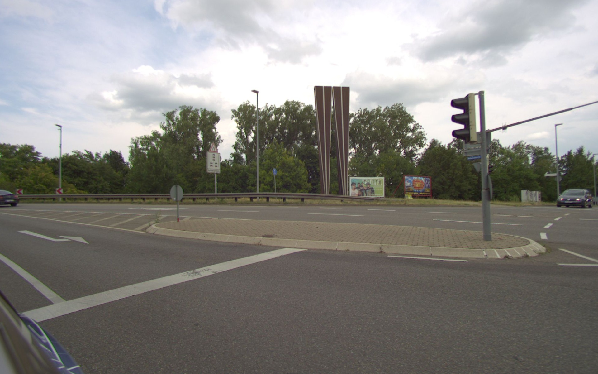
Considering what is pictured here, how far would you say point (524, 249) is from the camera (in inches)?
247

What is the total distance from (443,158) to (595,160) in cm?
3949

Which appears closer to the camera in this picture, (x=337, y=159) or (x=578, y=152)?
(x=337, y=159)

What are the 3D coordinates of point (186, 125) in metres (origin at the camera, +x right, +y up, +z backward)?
(-26.48, 14.36, -76.29)

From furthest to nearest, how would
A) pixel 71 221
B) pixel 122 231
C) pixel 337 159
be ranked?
pixel 337 159
pixel 71 221
pixel 122 231

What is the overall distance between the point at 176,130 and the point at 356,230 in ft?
250

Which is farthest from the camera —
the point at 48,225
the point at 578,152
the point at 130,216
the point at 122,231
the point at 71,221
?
the point at 578,152

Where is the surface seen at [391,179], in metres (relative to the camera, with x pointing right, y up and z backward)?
(20.76, 1.30, -66.07)

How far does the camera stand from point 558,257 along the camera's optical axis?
604cm

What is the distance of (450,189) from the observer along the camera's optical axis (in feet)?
221

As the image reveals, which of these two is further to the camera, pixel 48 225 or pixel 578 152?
pixel 578 152

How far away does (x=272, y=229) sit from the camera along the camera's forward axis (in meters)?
9.20

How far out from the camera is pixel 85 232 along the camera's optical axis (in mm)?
10027

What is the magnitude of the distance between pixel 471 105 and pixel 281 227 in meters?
5.94

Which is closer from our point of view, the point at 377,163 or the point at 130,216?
the point at 130,216

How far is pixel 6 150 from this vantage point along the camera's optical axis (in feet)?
163

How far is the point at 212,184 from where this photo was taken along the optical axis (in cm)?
6489

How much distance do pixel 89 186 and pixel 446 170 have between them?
72.4 m

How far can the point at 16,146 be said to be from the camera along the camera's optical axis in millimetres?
50235

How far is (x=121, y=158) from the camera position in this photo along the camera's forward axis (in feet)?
247

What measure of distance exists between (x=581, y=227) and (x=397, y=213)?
22.7ft

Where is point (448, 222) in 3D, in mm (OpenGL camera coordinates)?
(5867, -1344, -11864)

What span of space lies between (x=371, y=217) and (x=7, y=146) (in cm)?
6279
